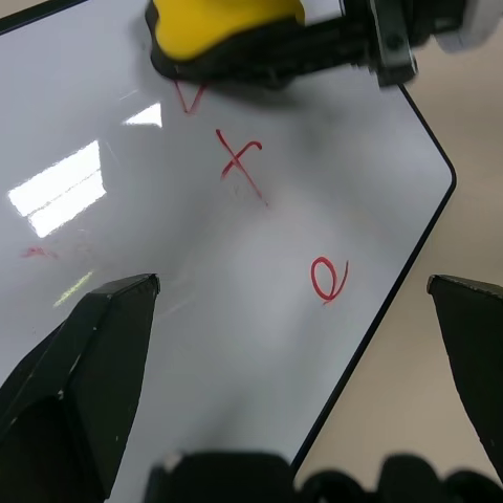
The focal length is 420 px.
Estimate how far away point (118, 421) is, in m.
0.07
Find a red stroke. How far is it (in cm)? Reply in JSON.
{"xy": [328, 298], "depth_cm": 21.4}
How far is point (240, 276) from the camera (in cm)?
19.3
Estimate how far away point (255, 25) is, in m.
0.16
